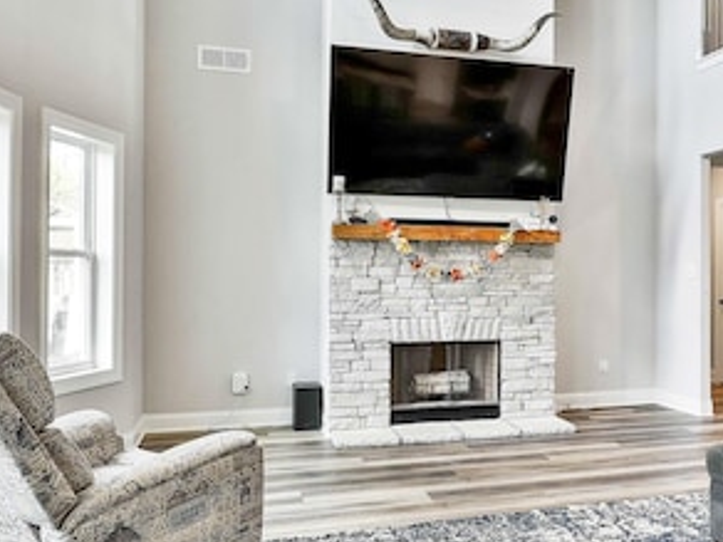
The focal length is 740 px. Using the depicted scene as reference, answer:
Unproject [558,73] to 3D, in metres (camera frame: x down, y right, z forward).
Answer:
(-1.57, 1.56, 5.67)

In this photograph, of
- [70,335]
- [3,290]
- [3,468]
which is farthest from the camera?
[70,335]

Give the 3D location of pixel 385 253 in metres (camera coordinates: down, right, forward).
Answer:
(-0.13, 0.21, 5.69)

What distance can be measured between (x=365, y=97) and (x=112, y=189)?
1791 mm

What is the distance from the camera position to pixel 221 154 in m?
6.02

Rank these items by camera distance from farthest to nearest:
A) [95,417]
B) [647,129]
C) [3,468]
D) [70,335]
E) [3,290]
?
[647,129] > [70,335] > [3,290] > [95,417] > [3,468]

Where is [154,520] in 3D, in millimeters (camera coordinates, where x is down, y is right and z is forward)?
(743, -583, 2365)

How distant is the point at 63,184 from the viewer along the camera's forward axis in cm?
512

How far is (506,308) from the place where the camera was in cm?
581

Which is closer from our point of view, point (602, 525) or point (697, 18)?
point (602, 525)

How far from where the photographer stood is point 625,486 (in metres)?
3.94

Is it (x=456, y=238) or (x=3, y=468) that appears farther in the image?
(x=456, y=238)

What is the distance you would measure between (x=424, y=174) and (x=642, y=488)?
2.89 metres

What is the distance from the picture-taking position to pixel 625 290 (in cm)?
650

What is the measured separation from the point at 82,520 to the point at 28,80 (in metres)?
2.92

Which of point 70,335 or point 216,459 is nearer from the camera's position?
point 216,459

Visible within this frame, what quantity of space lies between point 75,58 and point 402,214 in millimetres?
2275

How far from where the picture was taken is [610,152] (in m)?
6.52

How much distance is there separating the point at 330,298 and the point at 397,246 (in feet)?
2.05

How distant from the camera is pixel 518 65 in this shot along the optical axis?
222 inches

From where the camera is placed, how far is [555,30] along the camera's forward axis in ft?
21.2

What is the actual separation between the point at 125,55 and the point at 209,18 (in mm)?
856

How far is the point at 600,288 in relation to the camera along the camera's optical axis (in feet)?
21.3
